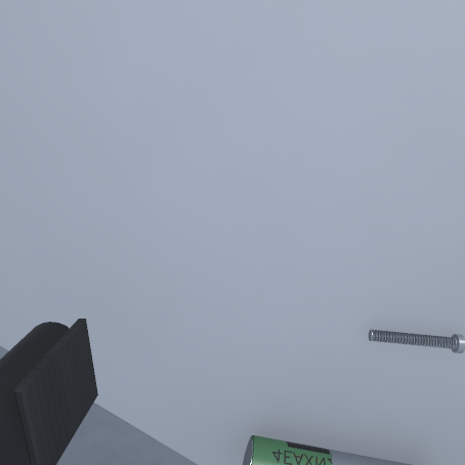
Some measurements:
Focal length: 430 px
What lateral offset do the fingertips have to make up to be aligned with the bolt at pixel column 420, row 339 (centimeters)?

Should be 3.9cm to the right.

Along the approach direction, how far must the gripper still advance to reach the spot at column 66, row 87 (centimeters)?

Approximately 3.1cm.

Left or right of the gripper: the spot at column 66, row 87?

It's left for the spot at column 66, row 87.

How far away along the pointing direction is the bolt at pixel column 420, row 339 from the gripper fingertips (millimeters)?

31mm forward.

